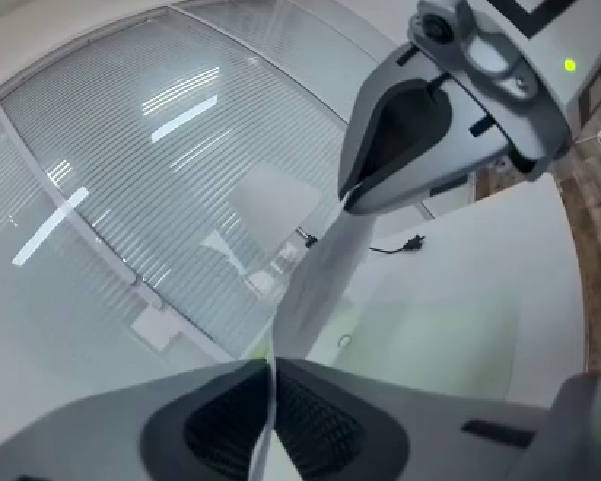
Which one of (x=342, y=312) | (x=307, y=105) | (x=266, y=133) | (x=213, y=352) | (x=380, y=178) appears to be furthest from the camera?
(x=307, y=105)

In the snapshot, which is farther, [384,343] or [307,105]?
[307,105]

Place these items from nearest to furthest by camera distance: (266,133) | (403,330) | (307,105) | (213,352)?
(403,330) → (213,352) → (266,133) → (307,105)

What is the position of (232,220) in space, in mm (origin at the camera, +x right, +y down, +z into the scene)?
(-189, -57, 595)

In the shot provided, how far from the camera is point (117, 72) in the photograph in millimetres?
523

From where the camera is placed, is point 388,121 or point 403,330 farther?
point 403,330

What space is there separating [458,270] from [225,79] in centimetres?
92.3

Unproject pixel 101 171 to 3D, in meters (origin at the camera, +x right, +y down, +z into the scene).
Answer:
(-0.542, -0.204, 0.452)

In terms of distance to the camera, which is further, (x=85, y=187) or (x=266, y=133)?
(x=266, y=133)

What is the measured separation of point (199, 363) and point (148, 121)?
72.7cm

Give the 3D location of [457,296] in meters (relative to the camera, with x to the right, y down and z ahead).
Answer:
(0.189, 0.064, 0.237)

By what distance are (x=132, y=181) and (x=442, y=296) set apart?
2.353ft

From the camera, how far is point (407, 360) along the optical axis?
0.227 meters

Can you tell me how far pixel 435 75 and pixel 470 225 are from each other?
0.282m

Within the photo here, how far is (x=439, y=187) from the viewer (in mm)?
114

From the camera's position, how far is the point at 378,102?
0.127 metres

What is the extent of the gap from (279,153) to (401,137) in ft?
2.073

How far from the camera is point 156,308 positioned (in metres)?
0.438

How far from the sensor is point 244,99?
0.716 metres

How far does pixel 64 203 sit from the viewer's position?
1.276 ft

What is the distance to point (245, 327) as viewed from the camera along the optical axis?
542mm

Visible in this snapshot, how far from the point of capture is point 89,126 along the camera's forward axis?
0.454 metres
